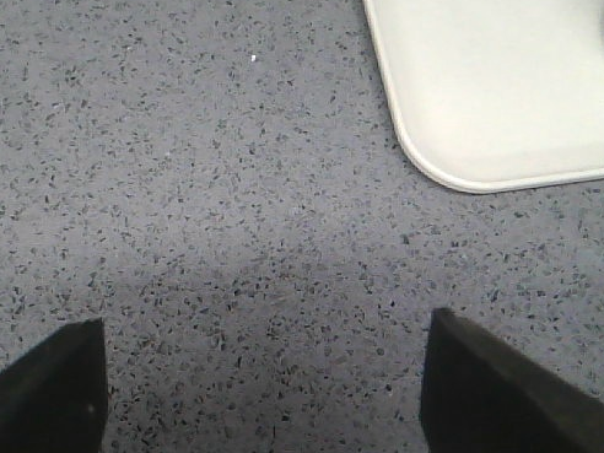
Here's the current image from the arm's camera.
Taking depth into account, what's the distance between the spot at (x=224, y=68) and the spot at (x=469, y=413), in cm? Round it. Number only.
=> 21
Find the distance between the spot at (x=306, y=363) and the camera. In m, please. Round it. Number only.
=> 0.23
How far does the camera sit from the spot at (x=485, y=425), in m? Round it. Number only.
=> 0.09
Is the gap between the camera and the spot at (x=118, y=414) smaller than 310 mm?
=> yes
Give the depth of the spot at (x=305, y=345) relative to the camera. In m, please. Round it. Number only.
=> 0.23
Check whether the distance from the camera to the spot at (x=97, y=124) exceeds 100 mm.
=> yes
